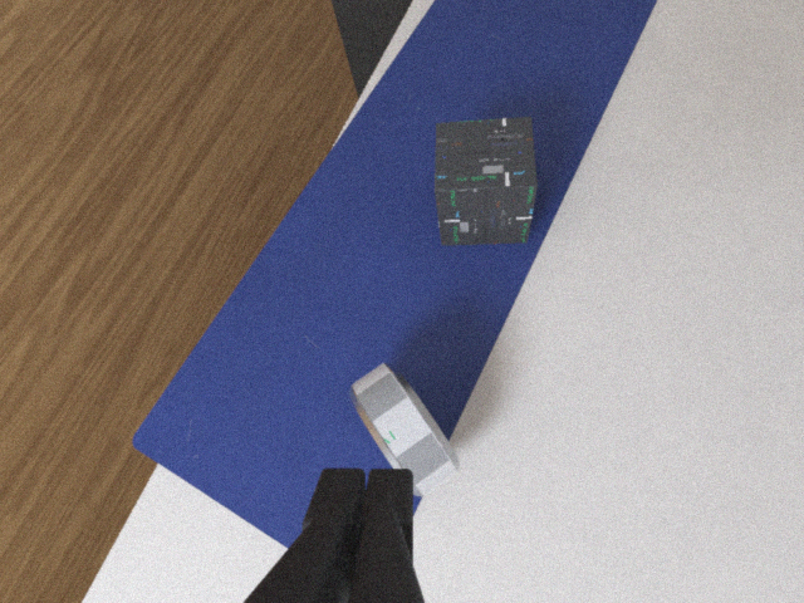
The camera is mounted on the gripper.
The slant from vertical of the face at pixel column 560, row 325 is 90°.
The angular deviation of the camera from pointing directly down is 26°.
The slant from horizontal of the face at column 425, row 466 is 50°.
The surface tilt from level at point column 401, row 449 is 25°.
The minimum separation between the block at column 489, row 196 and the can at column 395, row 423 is 12.5 cm.
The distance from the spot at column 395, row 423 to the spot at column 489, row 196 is 17.9 cm.
